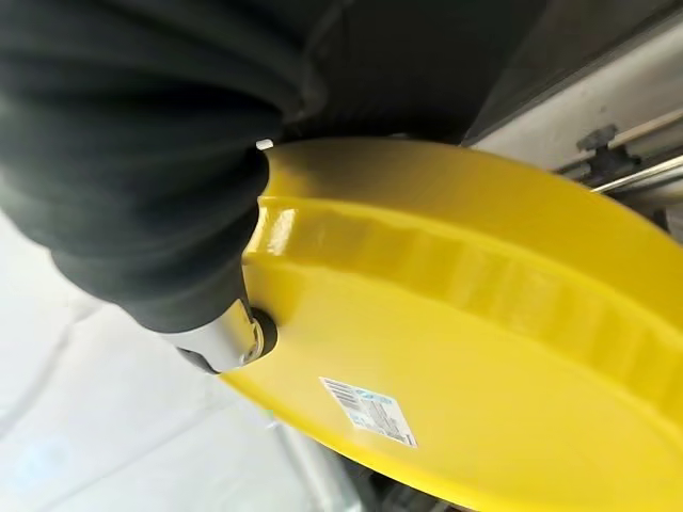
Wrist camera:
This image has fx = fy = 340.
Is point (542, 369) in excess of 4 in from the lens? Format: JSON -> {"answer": false}
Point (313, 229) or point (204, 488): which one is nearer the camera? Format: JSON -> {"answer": "point (313, 229)"}
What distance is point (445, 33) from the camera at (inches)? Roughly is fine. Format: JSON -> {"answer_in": 2}
